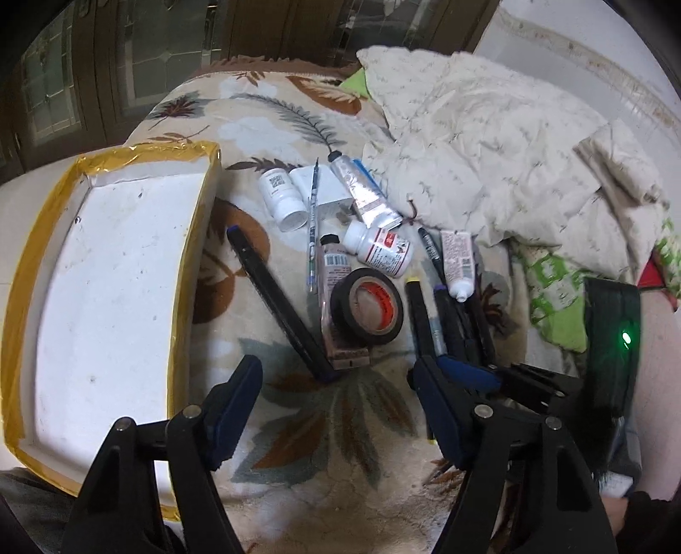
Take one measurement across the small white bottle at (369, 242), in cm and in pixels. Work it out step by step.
Physical size ≈ 5.9 cm
Opposite edges: (346, 231), (409, 262)
Apparent size = √((409 − 346)² + (262 − 231)²) = 70 px
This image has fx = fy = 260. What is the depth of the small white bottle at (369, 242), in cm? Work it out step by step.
Depth = focal length × physical size / apparent size = 260 × 5.9 / 70 = 21.9 cm
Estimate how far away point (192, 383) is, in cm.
14.7
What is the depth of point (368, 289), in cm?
21.2
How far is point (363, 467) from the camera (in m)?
0.153
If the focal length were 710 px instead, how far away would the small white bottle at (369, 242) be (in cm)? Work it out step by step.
Depth = focal length × physical size / apparent size = 710 × 5.9 / 70 = 59.8 cm
